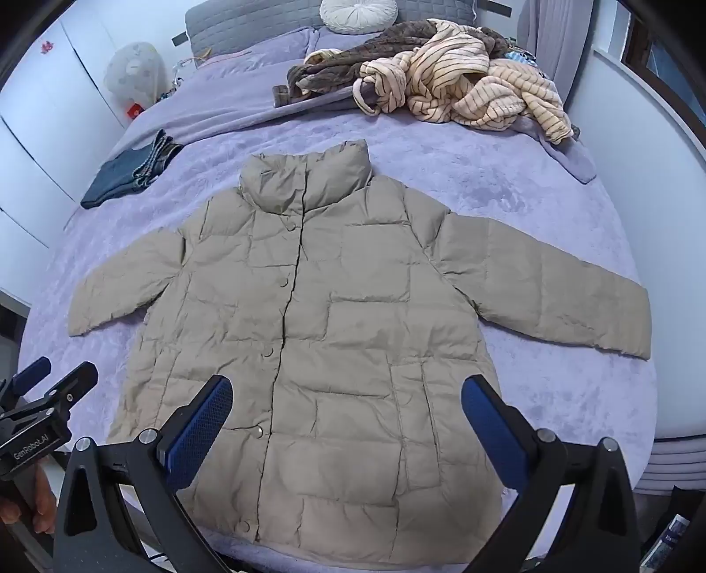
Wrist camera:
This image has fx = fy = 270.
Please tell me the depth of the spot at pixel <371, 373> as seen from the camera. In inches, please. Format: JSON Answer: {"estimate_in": 12.1}
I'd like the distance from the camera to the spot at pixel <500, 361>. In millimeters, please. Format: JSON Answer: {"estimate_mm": 312}
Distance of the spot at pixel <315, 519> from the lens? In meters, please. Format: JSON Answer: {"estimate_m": 0.227}
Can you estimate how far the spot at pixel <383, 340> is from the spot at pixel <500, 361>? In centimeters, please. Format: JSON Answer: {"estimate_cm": 16.3}
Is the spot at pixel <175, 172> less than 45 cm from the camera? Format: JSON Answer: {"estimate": false}
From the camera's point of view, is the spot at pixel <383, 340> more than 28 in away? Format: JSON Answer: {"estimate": false}
